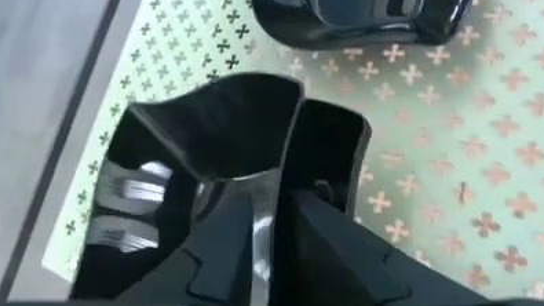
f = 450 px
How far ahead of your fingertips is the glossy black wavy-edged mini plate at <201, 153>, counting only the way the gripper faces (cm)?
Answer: About 4.0 centimetres.
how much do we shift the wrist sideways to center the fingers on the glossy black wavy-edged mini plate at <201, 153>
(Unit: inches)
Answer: 0.8 inches to the left.
